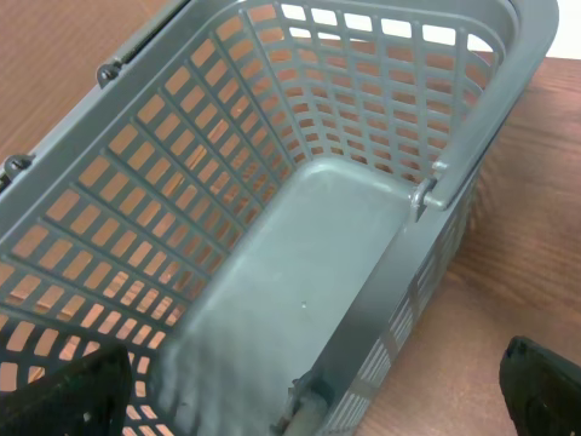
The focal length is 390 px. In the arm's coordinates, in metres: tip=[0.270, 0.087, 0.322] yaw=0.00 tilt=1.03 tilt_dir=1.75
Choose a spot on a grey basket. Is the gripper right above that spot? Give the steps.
Grey basket: at (220, 228)
Spot straight below the gripper: (357, 393)
Offset right in the image ≈ -0.190 m
Offset up in the image ≈ 0.211 m
Image right, in the arm's axes = (cos(yaw), sin(yaw)) = (cos(0.00), sin(0.00)) = (1.000, 0.000)
Image up, in the arm's axes = (-sin(yaw), cos(yaw)) = (0.000, 1.000)
Move = offset right · image right + offset up · image up = -0.190 · (1.000, 0.000) + 0.211 · (0.000, 1.000) = (-0.190, 0.211) m
New position = tip + move = (0.270, 0.087) + (-0.190, 0.211) = (0.080, 0.298) m
Length of the move = √((-0.190)² + 0.211²) = 0.284 m
Lined up (within 0.02 m)? 0.284 ≥ 0.02, so no
